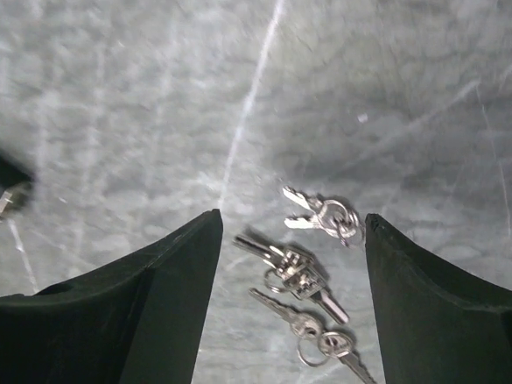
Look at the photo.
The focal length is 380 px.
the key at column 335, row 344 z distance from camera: 8.0 inches.
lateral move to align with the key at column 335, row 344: 0.9 inches to the right.
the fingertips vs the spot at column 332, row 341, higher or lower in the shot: Higher.
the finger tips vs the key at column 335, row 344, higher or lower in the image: Higher.
